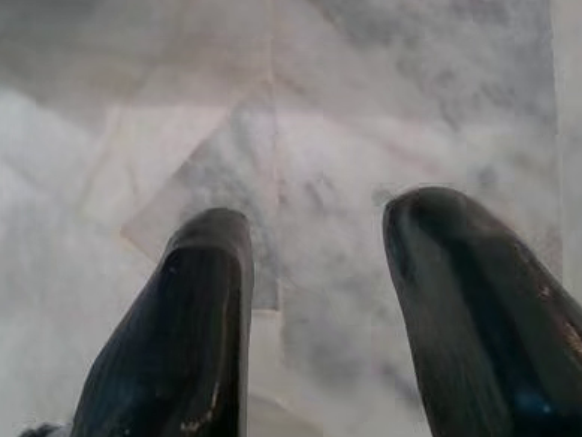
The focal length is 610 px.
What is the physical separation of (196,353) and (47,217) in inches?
25.05

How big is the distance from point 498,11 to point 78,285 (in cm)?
56.8

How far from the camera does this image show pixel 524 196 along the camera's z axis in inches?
28.36

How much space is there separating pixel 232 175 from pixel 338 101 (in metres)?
0.147

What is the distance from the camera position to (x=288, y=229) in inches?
26.83

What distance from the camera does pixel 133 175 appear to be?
657mm

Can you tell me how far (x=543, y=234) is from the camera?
2.375 feet

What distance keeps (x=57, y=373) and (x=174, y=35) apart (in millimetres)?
395

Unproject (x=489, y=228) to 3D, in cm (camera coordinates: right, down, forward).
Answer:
(2.6, 0.1, 8.3)

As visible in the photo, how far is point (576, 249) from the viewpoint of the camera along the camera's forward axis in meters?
0.730

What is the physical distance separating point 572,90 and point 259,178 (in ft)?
1.233

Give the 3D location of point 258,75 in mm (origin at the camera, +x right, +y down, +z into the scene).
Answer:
(-37, -160, 677)

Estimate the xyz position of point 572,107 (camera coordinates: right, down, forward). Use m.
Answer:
(0.322, -0.129, 0.729)

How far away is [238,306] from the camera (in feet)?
0.234

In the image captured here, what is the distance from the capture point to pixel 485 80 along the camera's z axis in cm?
71.4

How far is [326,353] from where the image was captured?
686 mm

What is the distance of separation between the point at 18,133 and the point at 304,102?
31.9 centimetres

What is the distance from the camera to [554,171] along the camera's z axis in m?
0.726
